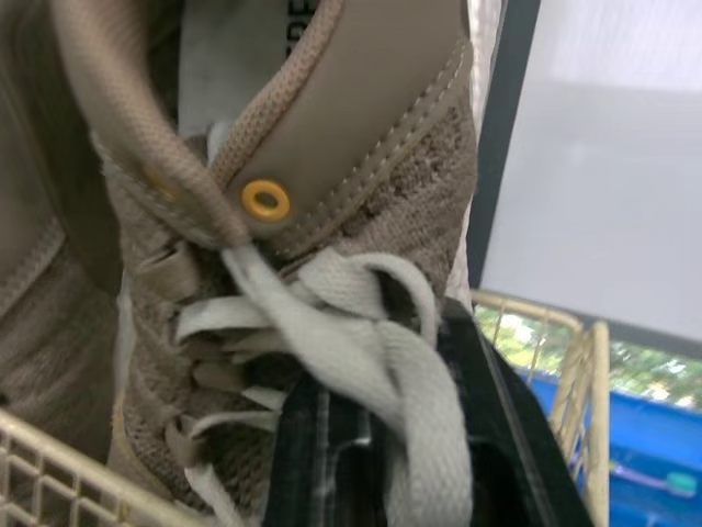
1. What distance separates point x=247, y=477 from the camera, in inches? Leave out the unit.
3.6
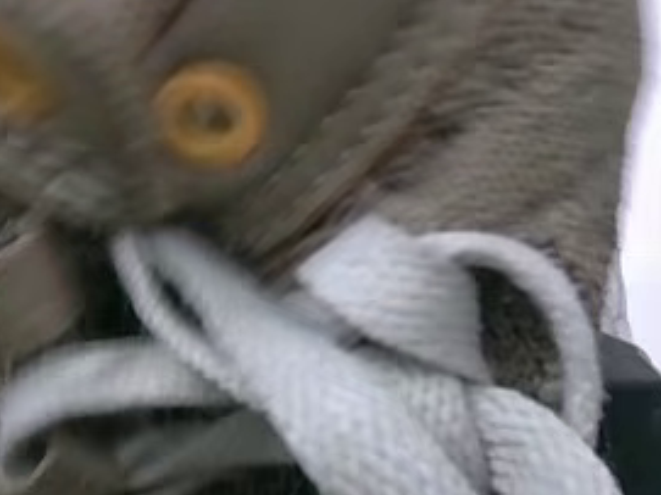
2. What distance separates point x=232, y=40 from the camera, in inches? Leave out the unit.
2.6
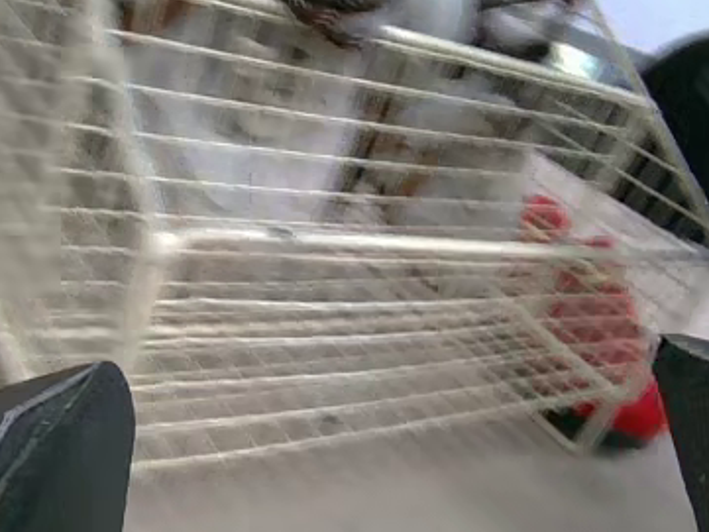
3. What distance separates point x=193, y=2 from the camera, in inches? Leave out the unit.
8.2
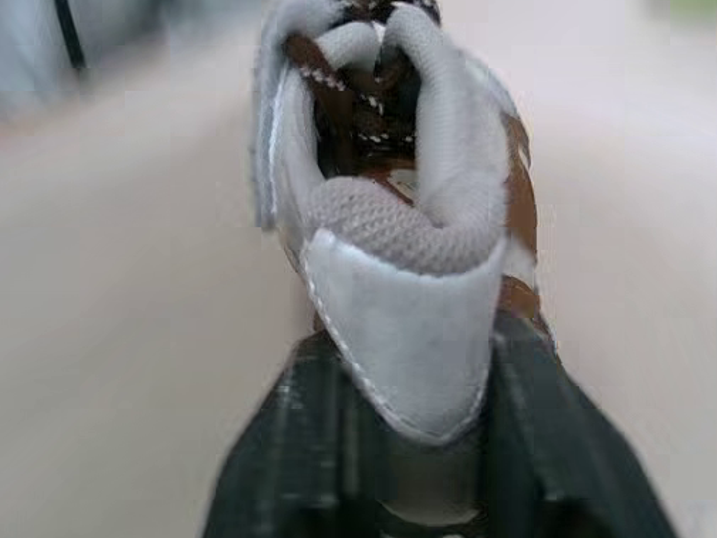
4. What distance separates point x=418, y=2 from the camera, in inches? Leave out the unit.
4.3
